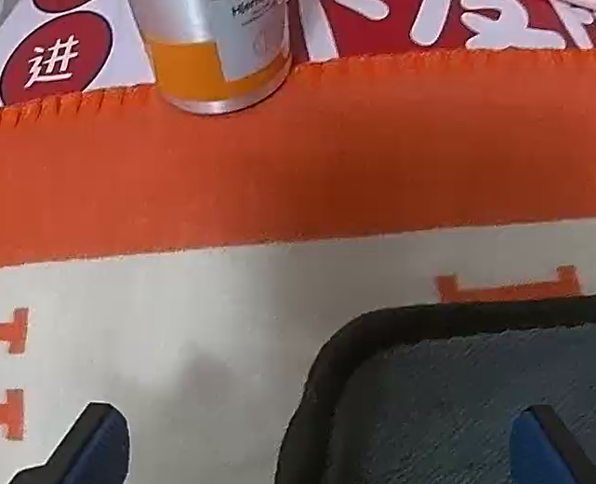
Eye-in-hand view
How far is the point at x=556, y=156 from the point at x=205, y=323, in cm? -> 13.0 cm
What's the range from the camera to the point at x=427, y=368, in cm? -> 14.2 cm
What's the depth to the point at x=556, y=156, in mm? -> 183 mm
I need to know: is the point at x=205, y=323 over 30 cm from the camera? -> no
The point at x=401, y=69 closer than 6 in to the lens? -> no
